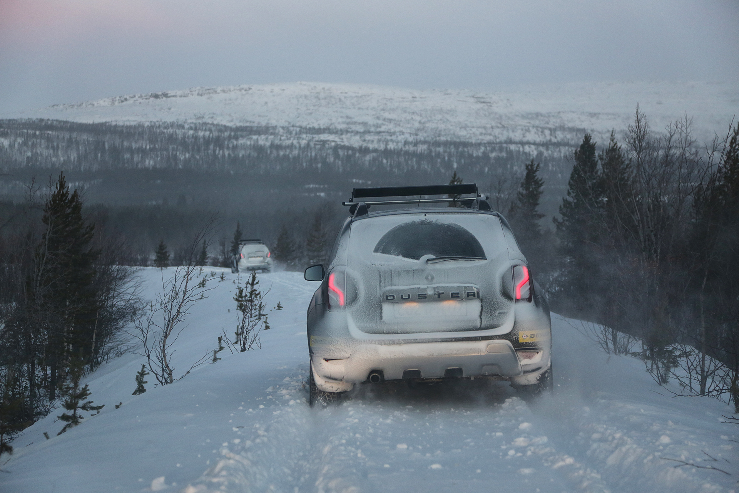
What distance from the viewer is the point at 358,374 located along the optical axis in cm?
380

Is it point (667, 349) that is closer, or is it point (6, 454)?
point (6, 454)

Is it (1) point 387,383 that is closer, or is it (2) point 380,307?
(2) point 380,307

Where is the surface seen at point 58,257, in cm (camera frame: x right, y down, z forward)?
(-1651, 58, 2666)

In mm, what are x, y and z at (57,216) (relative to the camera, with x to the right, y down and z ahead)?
(-18514, -1791, 29781)

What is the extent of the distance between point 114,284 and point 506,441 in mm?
40102

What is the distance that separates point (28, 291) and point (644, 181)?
26.7 m

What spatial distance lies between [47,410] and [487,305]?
60.6 feet

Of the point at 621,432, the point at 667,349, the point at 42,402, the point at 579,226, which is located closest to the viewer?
the point at 621,432

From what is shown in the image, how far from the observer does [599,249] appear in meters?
13.5

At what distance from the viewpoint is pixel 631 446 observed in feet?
9.81

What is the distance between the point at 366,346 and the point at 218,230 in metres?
4.10

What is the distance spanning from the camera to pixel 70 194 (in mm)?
34469

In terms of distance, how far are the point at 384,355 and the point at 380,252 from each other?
32.9 inches

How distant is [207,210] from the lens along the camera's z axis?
7.18 m

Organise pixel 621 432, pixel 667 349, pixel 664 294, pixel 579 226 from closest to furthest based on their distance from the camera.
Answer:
pixel 621 432
pixel 667 349
pixel 664 294
pixel 579 226

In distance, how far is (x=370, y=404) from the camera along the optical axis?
429cm

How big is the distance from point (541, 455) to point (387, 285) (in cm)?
154

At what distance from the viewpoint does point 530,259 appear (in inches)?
1882

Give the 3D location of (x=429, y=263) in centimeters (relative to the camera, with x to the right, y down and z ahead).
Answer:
(46, 13, 386)

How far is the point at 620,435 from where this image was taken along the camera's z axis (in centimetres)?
317

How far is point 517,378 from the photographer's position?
399 centimetres

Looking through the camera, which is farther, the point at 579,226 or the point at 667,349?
the point at 579,226
